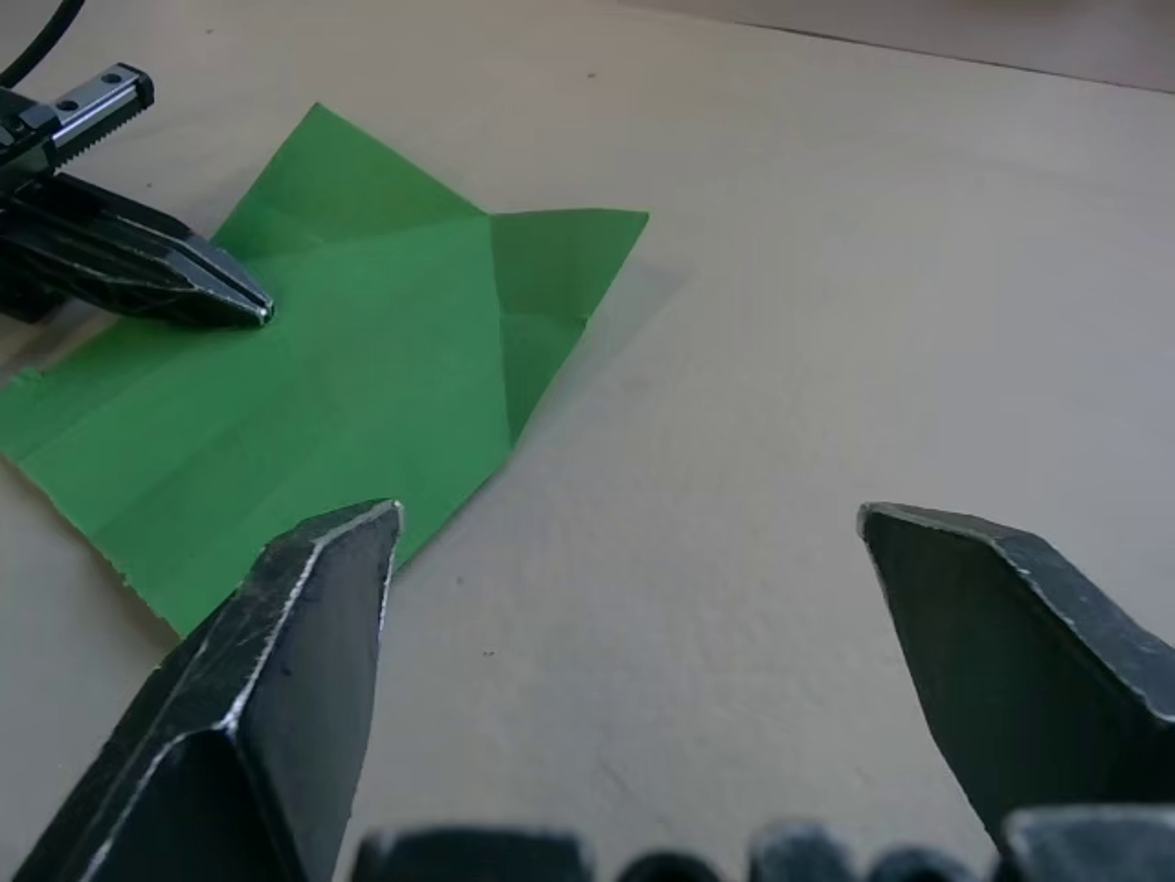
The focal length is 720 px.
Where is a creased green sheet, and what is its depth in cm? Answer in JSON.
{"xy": [423, 331], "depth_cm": 19.3}
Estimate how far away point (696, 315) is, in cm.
17.4
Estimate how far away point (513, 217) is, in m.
0.210
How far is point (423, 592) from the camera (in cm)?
13.8
